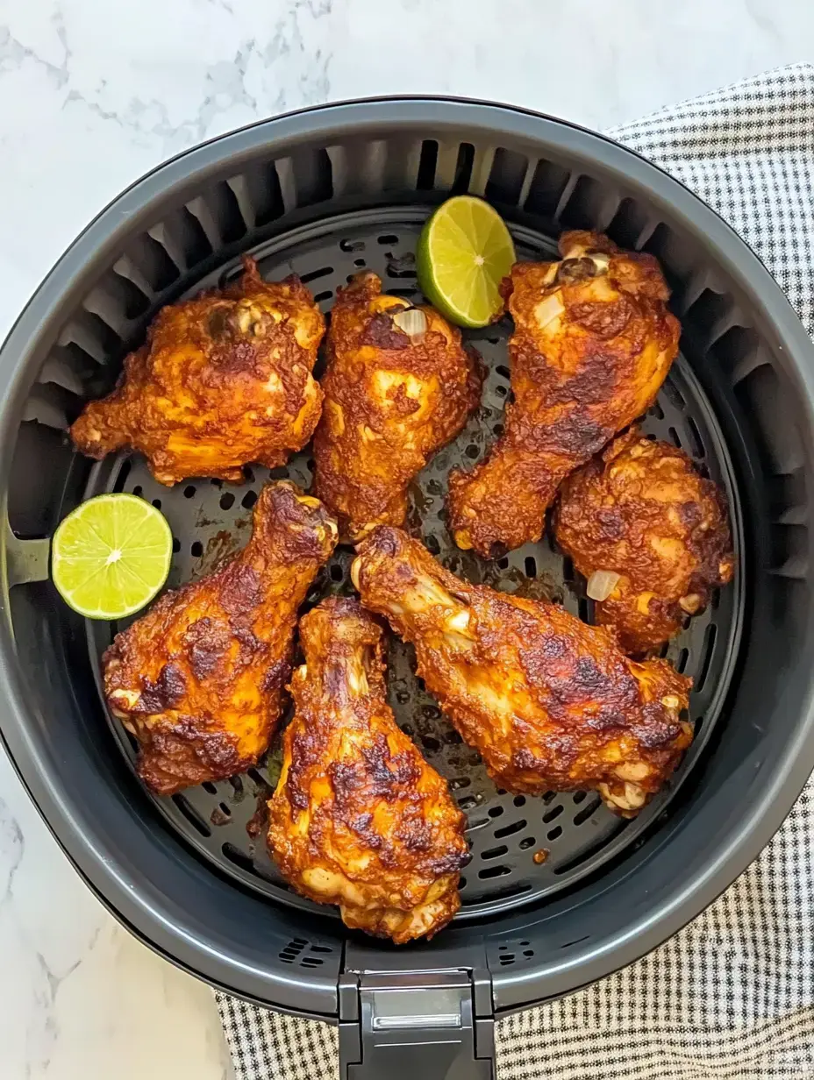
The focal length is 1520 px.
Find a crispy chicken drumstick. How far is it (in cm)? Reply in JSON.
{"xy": [362, 792], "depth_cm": 45.9}
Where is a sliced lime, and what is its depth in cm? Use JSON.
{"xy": [465, 260], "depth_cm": 49.3}
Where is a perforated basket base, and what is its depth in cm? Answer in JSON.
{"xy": [497, 818], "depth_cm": 50.9}
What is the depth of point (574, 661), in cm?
46.8
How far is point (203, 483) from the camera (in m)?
0.510
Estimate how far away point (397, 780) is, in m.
0.464
